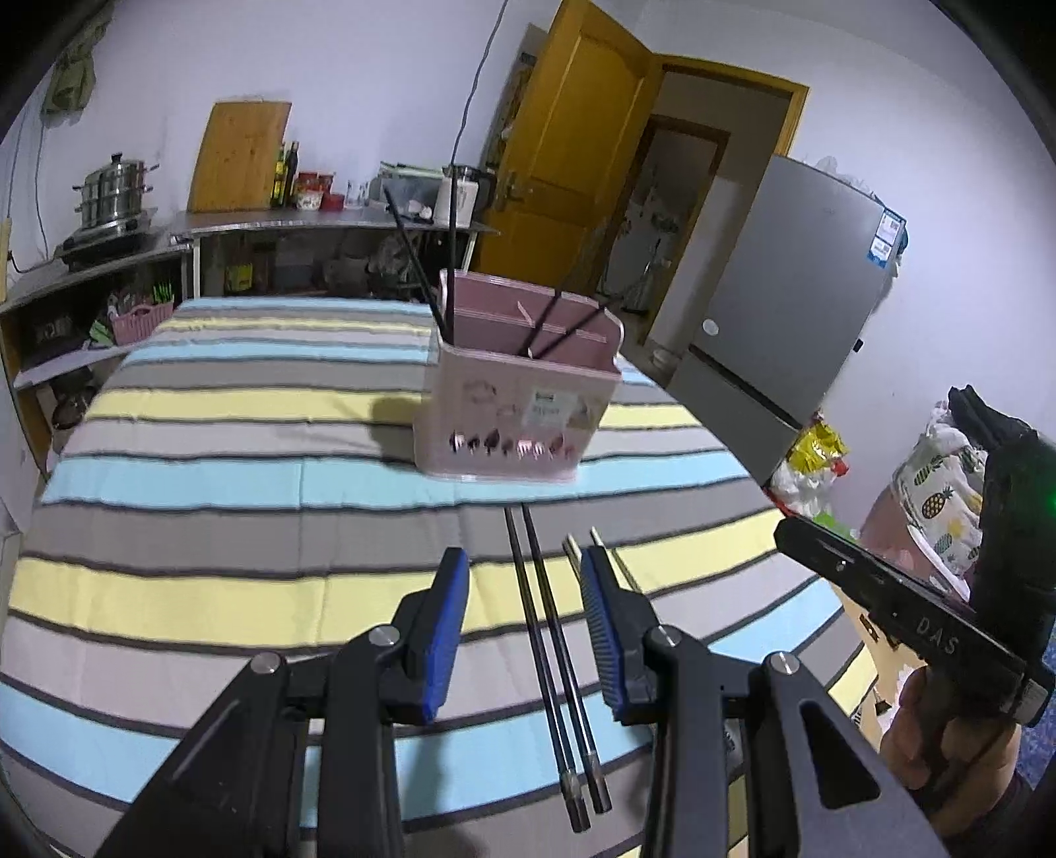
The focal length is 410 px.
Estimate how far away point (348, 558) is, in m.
0.23
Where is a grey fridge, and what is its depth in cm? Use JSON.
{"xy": [812, 260], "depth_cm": 87.6}
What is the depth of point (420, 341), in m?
0.49
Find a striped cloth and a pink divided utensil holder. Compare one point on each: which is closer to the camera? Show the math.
Striped cloth: at (236, 501), depth: about 23.2 cm
Pink divided utensil holder: at (500, 415), depth: about 30.0 cm
Depths: 23.2 < 30.0
Closer: striped cloth
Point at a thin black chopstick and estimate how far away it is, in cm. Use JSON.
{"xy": [581, 725], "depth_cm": 19.3}
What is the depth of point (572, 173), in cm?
155.5
